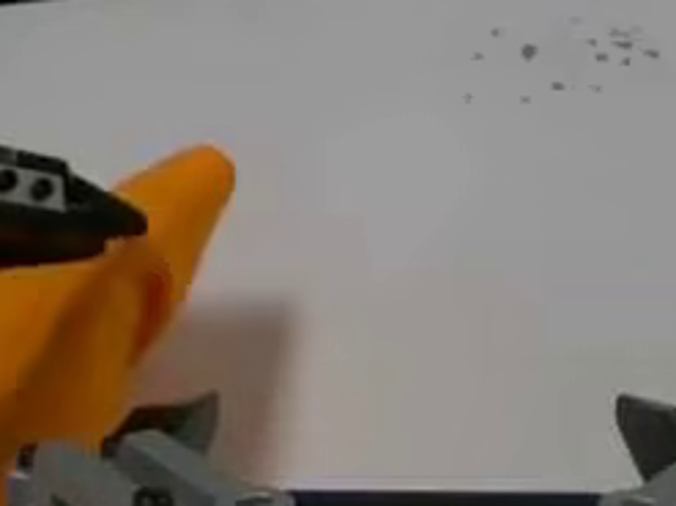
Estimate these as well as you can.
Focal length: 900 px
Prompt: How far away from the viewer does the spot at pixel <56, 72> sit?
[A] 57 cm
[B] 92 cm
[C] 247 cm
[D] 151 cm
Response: A

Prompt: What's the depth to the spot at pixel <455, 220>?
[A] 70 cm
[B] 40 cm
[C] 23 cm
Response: B

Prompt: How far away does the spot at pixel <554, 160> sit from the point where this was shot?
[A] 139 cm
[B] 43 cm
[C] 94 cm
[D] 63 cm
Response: B

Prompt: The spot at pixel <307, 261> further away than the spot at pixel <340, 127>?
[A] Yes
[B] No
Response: B

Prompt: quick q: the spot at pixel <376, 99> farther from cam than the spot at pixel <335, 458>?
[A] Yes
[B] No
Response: A

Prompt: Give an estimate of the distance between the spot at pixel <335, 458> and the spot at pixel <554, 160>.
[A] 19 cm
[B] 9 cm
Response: A

